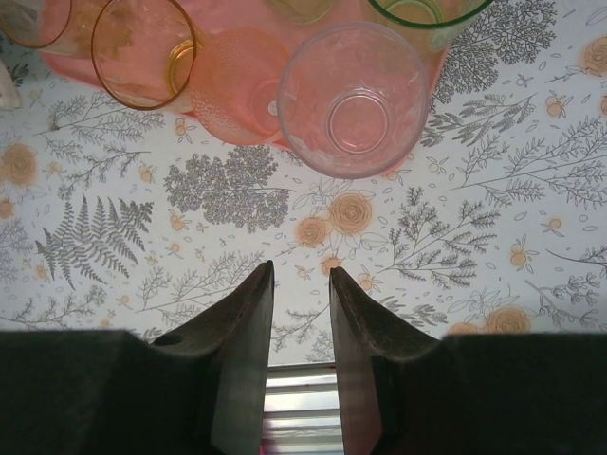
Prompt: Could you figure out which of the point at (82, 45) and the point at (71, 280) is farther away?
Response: the point at (71, 280)

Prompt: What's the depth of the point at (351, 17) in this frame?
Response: 31.9 centimeters

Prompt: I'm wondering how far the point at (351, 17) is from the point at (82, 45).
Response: 22.9 centimeters

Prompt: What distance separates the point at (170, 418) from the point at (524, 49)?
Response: 37.0 centimeters

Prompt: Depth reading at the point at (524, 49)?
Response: 30.8 centimeters

